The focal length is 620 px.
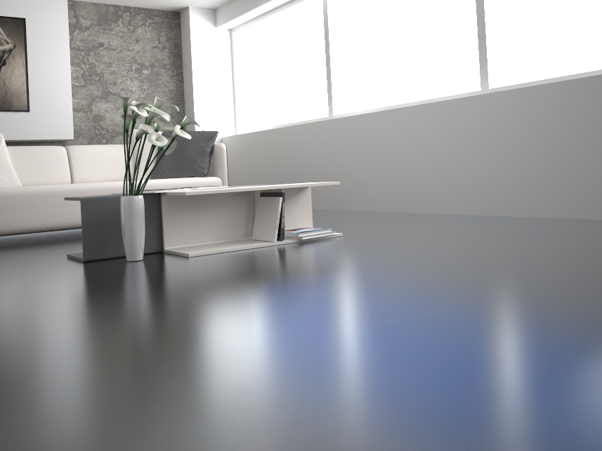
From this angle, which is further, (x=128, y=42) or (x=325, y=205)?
(x=128, y=42)

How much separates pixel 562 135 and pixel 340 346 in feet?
9.98

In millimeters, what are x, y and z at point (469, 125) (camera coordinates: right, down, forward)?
(1234, -733, 4459)

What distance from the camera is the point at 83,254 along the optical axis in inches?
120

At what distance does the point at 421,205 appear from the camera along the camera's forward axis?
16.3 feet

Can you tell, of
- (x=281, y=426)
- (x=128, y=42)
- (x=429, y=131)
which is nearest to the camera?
(x=281, y=426)

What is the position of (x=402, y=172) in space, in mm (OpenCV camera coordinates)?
(840, -437, 5104)

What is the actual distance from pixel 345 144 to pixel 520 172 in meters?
1.93

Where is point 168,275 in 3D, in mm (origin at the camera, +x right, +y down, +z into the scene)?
(-529, 196, 2507)

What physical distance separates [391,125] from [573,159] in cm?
169

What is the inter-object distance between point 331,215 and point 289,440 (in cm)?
432

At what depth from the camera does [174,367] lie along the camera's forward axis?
131 cm

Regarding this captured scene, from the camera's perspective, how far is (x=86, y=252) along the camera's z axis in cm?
305

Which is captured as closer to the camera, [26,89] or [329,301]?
[329,301]

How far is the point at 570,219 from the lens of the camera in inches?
152

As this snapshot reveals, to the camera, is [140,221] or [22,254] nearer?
[140,221]

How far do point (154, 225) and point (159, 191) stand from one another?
0.20 meters

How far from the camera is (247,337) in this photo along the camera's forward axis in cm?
151

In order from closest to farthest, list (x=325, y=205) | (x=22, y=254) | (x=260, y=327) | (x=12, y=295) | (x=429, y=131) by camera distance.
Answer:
(x=260, y=327), (x=12, y=295), (x=22, y=254), (x=429, y=131), (x=325, y=205)

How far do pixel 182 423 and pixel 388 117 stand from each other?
4.43m

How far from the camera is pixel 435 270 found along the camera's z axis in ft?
7.47

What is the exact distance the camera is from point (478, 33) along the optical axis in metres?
4.54

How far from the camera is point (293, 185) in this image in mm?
3368
